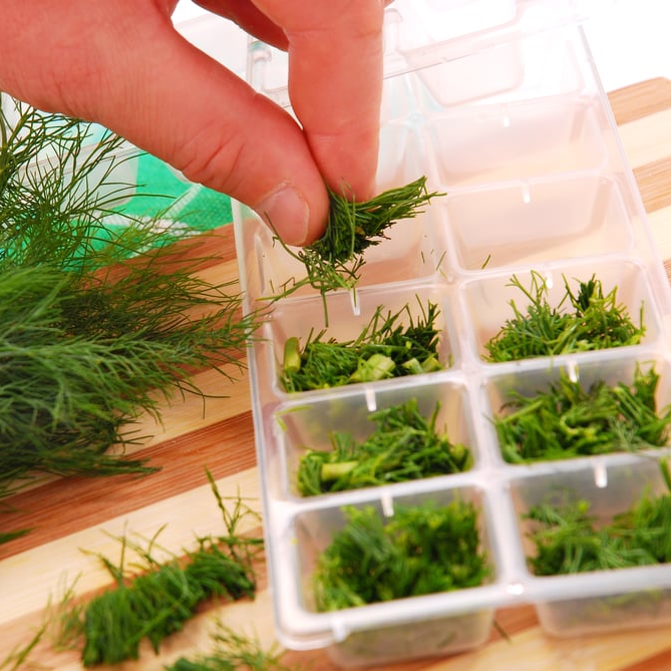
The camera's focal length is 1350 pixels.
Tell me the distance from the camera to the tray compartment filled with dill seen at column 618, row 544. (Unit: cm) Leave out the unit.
28.6
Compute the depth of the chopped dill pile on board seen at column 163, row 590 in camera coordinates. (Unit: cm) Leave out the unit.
29.9
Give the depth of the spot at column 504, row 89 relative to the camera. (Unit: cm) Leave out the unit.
40.2
